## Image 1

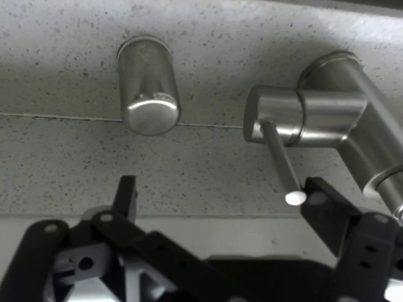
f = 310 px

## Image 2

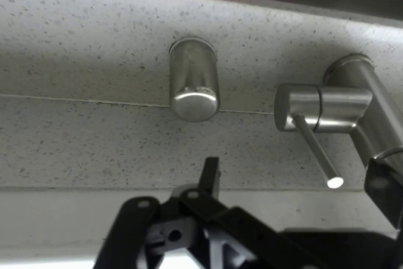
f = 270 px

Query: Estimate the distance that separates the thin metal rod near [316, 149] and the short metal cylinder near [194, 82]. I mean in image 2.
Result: I get 0.107 meters.
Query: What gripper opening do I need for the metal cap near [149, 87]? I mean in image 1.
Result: About 0.041 meters, judging by the image.
